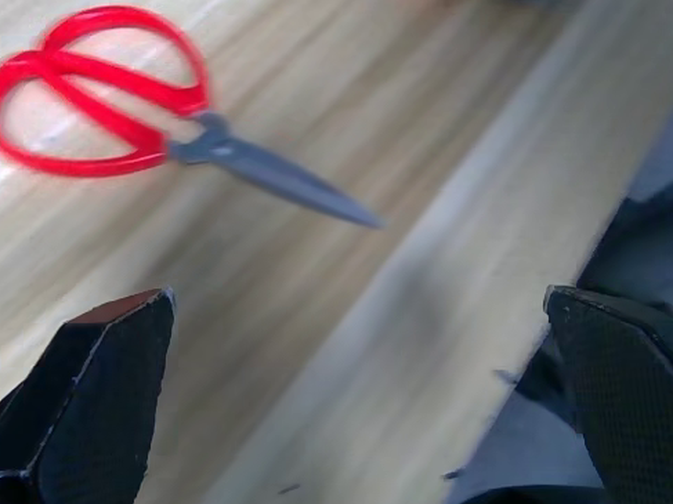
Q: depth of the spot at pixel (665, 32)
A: 228 millimeters
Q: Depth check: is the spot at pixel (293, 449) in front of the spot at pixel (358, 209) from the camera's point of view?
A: yep
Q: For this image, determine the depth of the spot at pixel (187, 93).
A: 216 millimeters
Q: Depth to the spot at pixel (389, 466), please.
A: 150 millimeters
